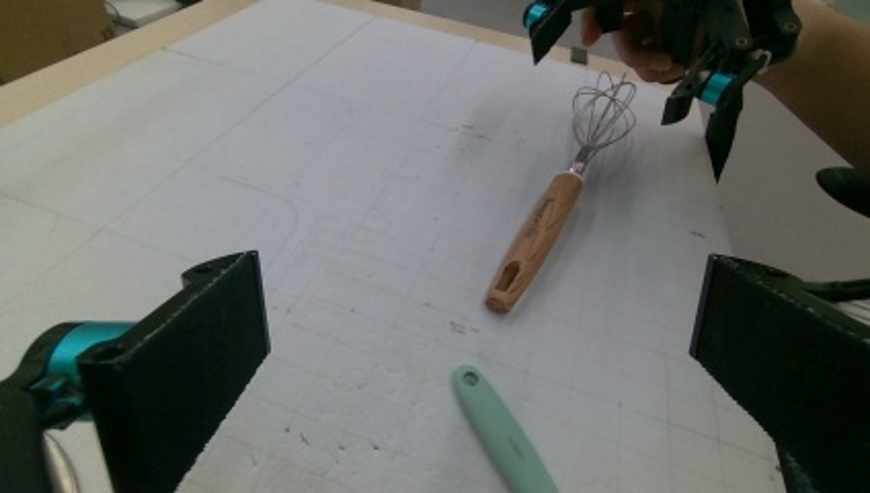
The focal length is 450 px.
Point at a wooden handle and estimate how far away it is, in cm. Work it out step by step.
Pixel: (538, 233)
Endpoints: (520, 234), (548, 250)
Apparent size = sqrt((548 - 520)^2 + (250 - 234)^2) = 32 px
Real size ≈ 1.9 cm
Distance from the camera = focal length * real size / apparent size = 450 * 1.9 / 32 = 26.7 cm
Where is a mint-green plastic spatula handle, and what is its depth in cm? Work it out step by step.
Pixel: (509, 446)
Endpoints: (483, 445), (515, 423)
Apparent size = sqrt((515 - 483)^2 + (445 - 423)^2) = 39 px
Real size ≈ 1.8 cm
Distance from the camera = focal length * real size / apparent size = 450 * 1.8 / 39 = 20.8 cm
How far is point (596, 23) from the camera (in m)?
0.283
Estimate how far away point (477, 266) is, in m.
0.273
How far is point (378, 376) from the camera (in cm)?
21.6
